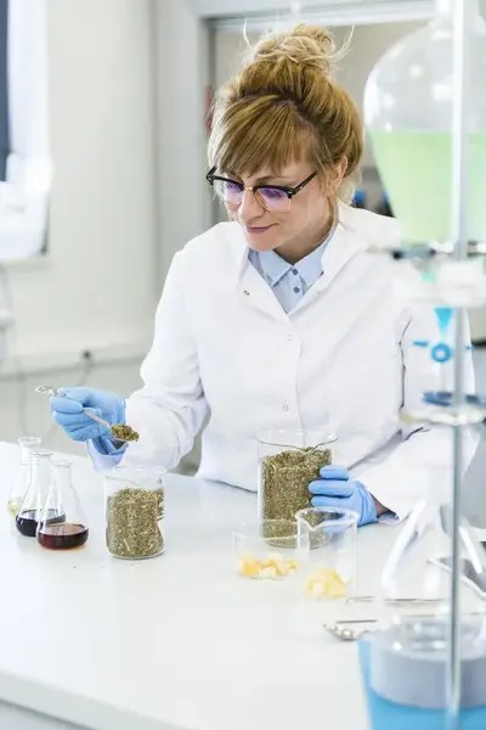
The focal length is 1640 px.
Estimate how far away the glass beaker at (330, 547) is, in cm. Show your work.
Edges: (326, 508), (326, 599)
Physical span ≈ 10.3 cm
Span in the image = 599 - 508 = 91 px
Distance = focal length * physical span / span in the image = 1640 * 10.3 / 91 = 185.6 cm
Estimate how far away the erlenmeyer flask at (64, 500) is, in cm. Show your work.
Edges: (62, 460), (62, 549)
Physical span ≈ 10.9 cm
Span in the image = 549 - 460 = 89 px
Distance = focal length * physical span / span in the image = 1640 * 10.9 / 89 = 200.9 cm
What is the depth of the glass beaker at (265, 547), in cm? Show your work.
Edges: (234, 546), (297, 546)
Physical span ≈ 7.4 cm
Span in the image = 297 - 234 = 63 px
Distance = focal length * physical span / span in the image = 1640 * 7.4 / 63 = 192.6 cm
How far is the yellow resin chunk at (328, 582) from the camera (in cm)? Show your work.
Edges: (305, 585), (346, 585)
Physical span ≈ 4.5 cm
Span in the image = 346 - 305 = 41 px
Distance = focal length * physical span / span in the image = 1640 * 4.5 / 41 = 180.0 cm
